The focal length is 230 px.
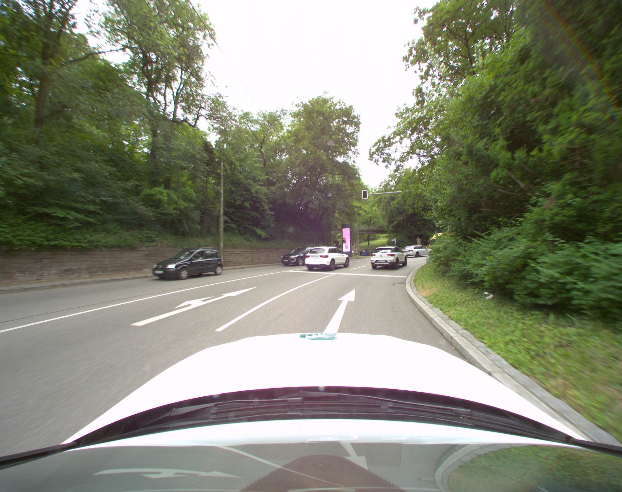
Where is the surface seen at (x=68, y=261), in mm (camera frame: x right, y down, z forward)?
(-12186, 812, 11501)

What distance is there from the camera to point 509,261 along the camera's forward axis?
3.87 metres

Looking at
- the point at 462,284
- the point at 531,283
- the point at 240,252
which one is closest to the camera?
the point at 531,283

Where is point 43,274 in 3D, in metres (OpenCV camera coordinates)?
(-12.39, 1.35, 10.60)

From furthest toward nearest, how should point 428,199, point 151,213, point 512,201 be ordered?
point 151,213 → point 428,199 → point 512,201

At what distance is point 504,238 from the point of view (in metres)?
4.65

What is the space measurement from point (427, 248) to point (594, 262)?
21.9 ft

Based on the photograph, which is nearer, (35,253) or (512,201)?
(512,201)

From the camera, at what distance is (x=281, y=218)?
32172mm

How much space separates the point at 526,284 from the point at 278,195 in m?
22.8

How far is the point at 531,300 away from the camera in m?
3.71

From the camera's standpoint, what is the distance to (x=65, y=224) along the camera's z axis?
12148 millimetres

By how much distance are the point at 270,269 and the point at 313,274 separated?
4731 millimetres

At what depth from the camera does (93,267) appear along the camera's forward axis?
12409 millimetres

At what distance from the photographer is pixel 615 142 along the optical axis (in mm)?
2765

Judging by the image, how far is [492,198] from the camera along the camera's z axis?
479cm

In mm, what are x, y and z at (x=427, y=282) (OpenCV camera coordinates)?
(3718, 1252, 7755)

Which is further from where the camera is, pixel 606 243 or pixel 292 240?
pixel 292 240

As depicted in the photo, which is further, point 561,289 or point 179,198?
point 179,198

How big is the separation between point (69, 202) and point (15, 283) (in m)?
4.40

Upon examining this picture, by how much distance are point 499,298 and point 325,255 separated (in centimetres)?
1084

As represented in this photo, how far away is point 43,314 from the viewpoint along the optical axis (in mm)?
5040

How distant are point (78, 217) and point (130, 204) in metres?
4.39
